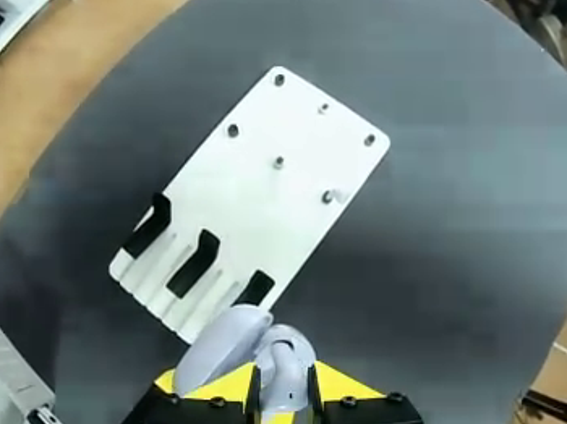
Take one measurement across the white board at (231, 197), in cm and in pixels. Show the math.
True size ≈ 15.8 cm
Opposite edges: (187, 163), (308, 255)
Apparent size = √((308 − 187)² + (255 − 163)²) = 152 px
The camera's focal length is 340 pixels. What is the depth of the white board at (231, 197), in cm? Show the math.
Depth = focal length × true size ÷ apparent size = 340 × 15.8 ÷ 152 = 35.3 cm
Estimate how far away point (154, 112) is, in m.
0.353
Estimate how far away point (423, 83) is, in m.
0.375
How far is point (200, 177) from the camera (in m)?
0.340
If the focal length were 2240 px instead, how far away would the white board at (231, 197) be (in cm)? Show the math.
Depth = focal length × true size ÷ apparent size = 2240 × 15.8 ÷ 152 = 232.8 cm
